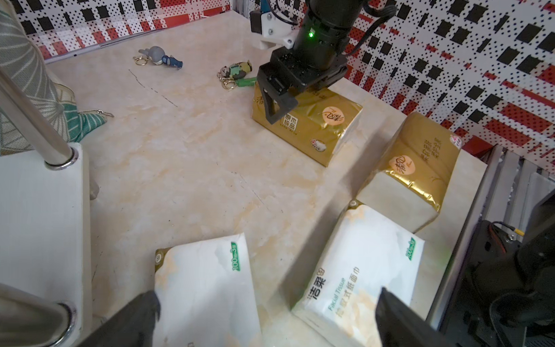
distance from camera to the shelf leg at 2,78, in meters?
It's roughly 0.160 meters from the lens.
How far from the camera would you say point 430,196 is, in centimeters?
Roughly 28.1 centimeters.
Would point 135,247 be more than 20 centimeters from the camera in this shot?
Yes.
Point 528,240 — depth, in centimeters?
Close to 23.2 centimeters.
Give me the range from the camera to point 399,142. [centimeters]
I'd say 33.0 centimeters.
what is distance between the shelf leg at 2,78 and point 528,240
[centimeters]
Straight line: 46.6 centimeters.
